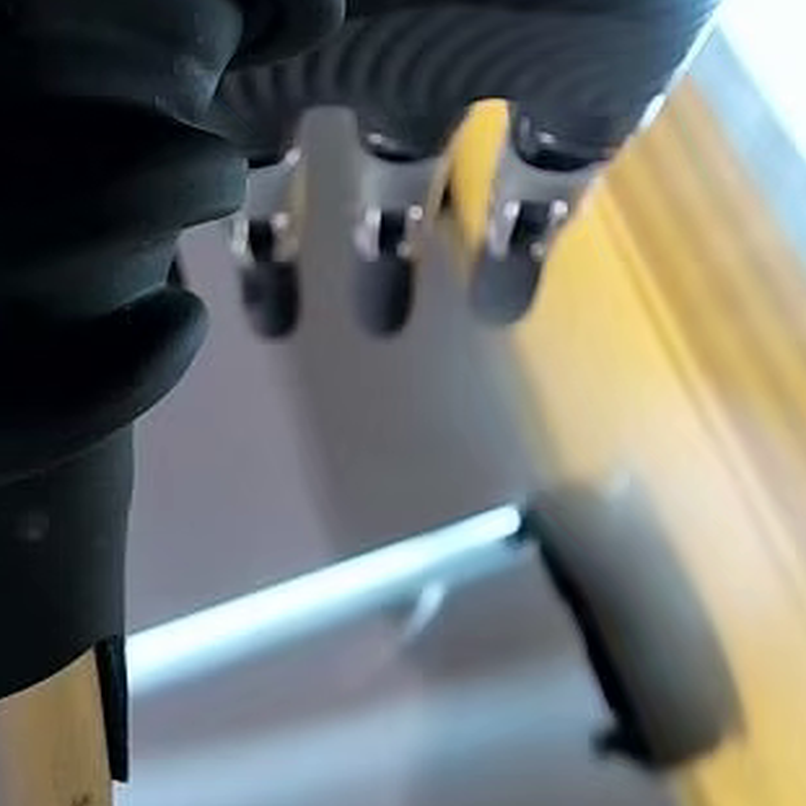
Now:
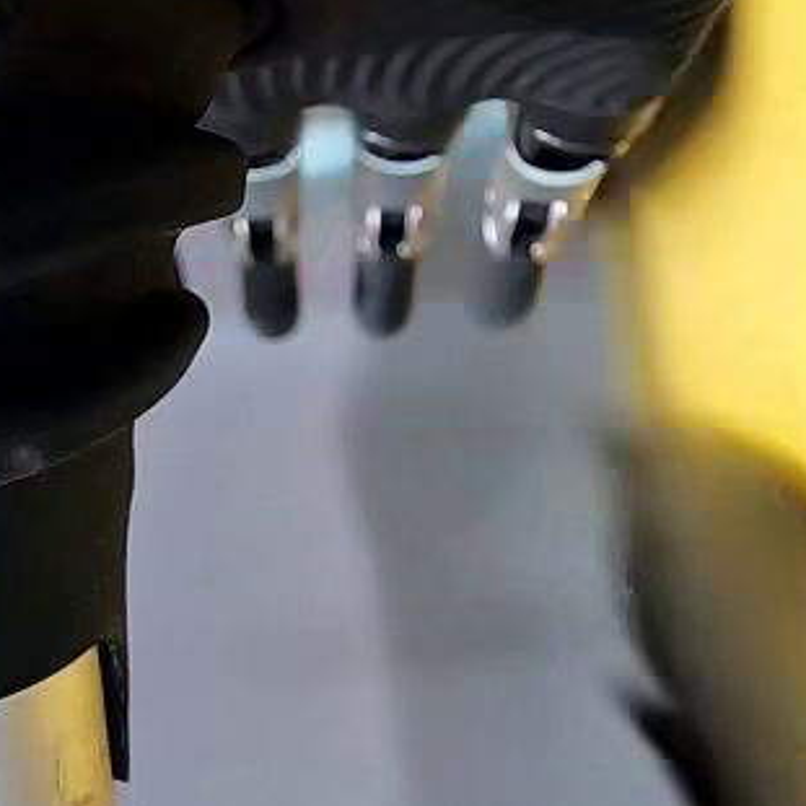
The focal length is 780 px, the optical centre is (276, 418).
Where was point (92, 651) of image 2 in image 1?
on the gripper
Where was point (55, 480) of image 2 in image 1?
on the gripper
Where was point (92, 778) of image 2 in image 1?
on the gripper
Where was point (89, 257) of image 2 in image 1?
on the gripper
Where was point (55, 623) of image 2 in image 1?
on the gripper
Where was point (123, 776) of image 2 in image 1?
on the gripper
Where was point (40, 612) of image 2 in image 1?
on the gripper
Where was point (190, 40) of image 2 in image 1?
on the gripper
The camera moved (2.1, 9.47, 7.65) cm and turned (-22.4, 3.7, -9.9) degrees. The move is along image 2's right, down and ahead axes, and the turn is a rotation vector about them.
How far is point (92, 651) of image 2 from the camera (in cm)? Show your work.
Match in image 1: it moves with the camera, so can't triangulate
Estimated depth ≈ 8.3 cm
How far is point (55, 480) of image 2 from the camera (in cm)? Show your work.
Match in image 1: it moves with the camera, so can't triangulate
Estimated depth ≈ 7.4 cm
